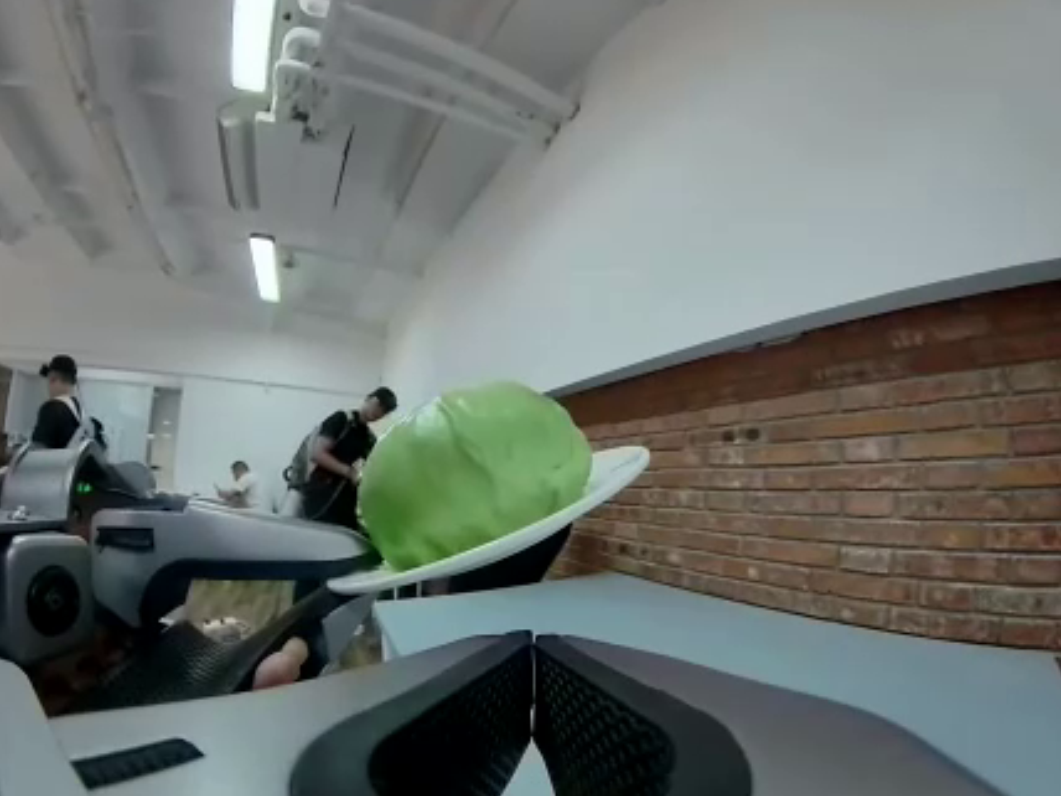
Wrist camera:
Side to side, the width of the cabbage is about 52 mm.
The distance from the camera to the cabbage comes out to 120 mm.
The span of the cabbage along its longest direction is 88 mm.
